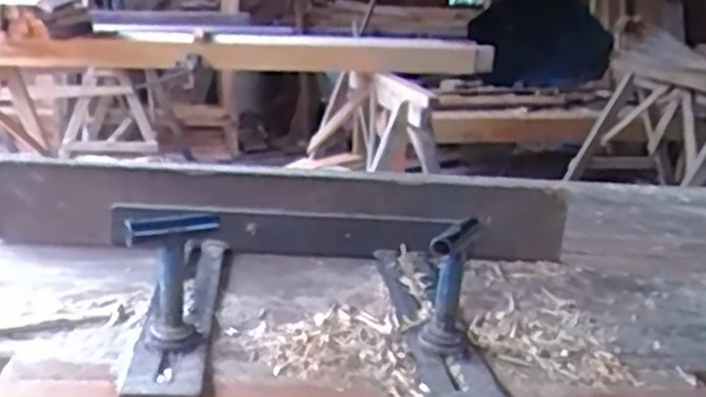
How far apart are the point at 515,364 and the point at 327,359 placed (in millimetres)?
165

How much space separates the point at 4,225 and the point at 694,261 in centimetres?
84.3

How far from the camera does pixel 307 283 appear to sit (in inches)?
32.03

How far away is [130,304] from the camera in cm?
72.2

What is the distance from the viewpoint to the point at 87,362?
620 mm

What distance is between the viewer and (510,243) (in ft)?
3.025

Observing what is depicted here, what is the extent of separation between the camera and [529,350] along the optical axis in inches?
27.18

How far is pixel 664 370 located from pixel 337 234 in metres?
0.378

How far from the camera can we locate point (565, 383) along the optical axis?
2.126 feet

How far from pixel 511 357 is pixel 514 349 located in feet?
0.048

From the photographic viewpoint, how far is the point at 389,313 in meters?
0.750

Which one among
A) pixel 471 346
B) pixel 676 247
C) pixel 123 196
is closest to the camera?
pixel 471 346

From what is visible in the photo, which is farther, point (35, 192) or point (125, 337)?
point (35, 192)

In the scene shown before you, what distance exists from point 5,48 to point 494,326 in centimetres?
239.5

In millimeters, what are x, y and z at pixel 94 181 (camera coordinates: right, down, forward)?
(-298, -20, 859)

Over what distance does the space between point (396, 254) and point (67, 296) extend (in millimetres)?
369

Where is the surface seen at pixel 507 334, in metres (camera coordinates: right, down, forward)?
(0.148, 0.130, 0.728)

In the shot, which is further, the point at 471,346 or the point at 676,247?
the point at 676,247

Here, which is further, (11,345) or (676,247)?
(676,247)

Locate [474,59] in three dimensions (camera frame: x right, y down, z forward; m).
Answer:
(0.466, -0.533, 2.910)

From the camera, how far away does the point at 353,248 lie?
891mm

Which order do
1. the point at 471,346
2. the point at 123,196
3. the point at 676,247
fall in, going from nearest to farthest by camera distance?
the point at 471,346 < the point at 123,196 < the point at 676,247

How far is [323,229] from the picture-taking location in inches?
34.98
